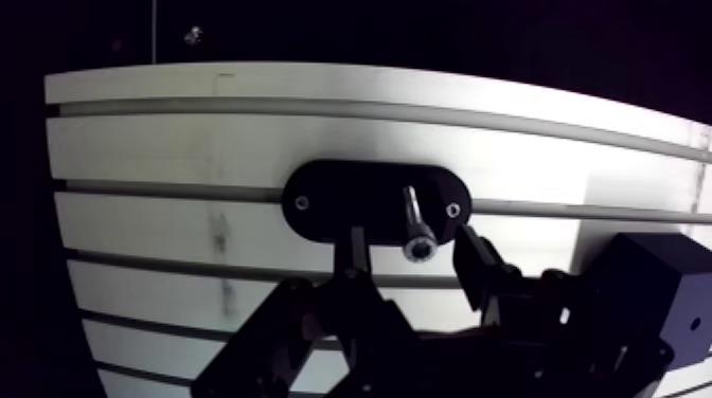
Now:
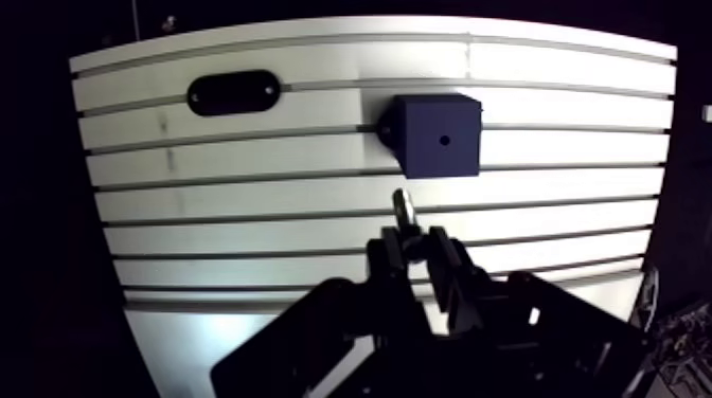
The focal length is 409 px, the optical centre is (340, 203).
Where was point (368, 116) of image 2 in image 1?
[578, 262]
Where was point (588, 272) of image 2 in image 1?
out of view
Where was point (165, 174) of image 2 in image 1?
[216, 321]
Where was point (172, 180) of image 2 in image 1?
[227, 332]
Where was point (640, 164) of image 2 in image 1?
out of view
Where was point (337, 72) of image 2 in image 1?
[556, 189]
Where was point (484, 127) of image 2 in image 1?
hidden
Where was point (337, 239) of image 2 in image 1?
out of view
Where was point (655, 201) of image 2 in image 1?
out of view
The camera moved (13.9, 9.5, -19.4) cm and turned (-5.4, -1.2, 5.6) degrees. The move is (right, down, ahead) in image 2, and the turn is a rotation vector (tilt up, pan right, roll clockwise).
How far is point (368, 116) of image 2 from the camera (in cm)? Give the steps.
Match in image 1: (578, 262)
Lens distortion: too large to triangulate
Depth ≈ 43.4 cm
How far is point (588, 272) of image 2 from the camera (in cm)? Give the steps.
Match in image 1: out of view, so can't triangulate
Depth ≈ 51.6 cm
